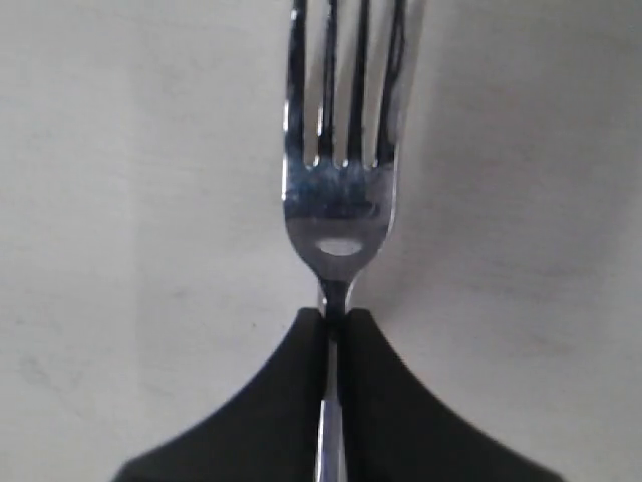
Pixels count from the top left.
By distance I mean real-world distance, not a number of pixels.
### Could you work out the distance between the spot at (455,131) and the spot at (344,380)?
2.4 inches

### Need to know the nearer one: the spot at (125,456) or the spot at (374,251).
the spot at (374,251)

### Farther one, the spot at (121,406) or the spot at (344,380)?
the spot at (121,406)

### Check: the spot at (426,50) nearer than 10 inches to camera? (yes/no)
yes

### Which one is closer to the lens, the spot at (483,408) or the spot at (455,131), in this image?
the spot at (455,131)

